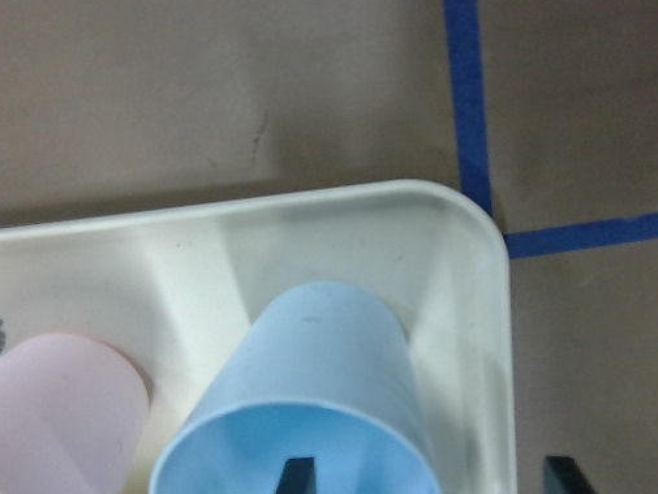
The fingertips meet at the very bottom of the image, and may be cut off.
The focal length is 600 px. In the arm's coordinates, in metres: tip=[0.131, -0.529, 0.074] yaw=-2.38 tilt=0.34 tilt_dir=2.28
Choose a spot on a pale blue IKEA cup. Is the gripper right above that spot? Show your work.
Pale blue IKEA cup: pixel (319, 382)
Where the gripper would land: (433, 473)
Error right in the image ≈ -0.030 m
Error up in the image ≈ 0.027 m
Image right, in the arm's axes = (cos(yaw), sin(yaw)) = (cos(-2.38), sin(-2.38)) = (-0.724, -0.690)
Image up, in the arm's axes = (-sin(yaw), cos(yaw)) = (0.690, -0.724)
Move = error right * image right + error up * image up = -0.030 * (-0.724, -0.690) + 0.027 * (0.690, -0.724) = (0.040, 0.001) m
Goal = tip + move = (0.131, -0.529) + (0.040, 0.001) = (0.171, -0.528) m
Length of the move = sqrt(0.040^2 + 0.001^2) = 0.040 m
Lined up (within 0.02 m)? 0.040 >= 0.02, so no
